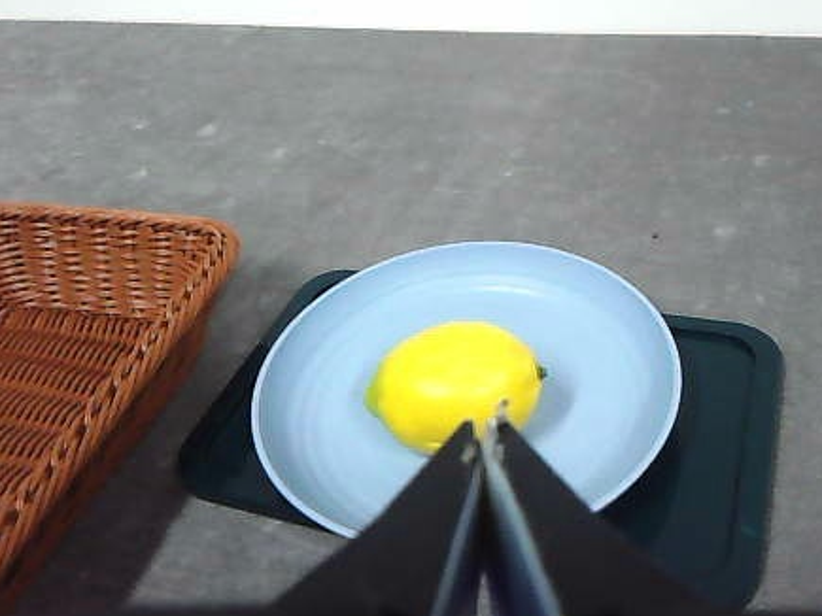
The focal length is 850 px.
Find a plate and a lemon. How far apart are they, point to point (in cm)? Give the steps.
Plate: pixel (620, 341), depth ≈ 42.0 cm
Lemon: pixel (454, 380), depth ≈ 35.7 cm
Offset in the image plane ≈ 8.1 cm
Depth offset = 42.0 − 35.7 = 6.3 cm
Distance = √(offset in the image plane² + depth offset²) = √(8.1² + 6.3²) = 10.3 cm
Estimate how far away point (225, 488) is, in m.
0.392
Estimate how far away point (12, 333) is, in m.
0.483
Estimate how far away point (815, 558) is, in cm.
34.1
